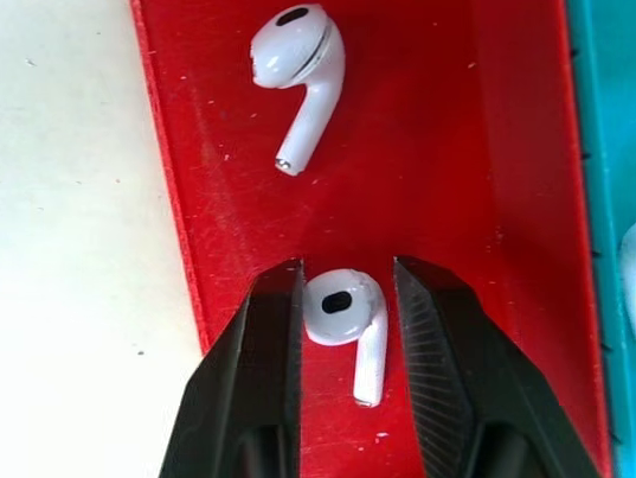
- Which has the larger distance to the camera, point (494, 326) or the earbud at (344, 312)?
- I'd go with the earbud at (344, 312).
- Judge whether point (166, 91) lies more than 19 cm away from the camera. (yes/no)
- no
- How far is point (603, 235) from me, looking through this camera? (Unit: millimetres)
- Close to 75 mm.
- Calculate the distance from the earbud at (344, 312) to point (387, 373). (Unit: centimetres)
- Just about 2.4 cm.
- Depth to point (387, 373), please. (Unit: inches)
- Point (387, 373) sits about 4.4 in away.
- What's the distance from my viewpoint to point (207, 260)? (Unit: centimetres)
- Roughly 11.1 cm.
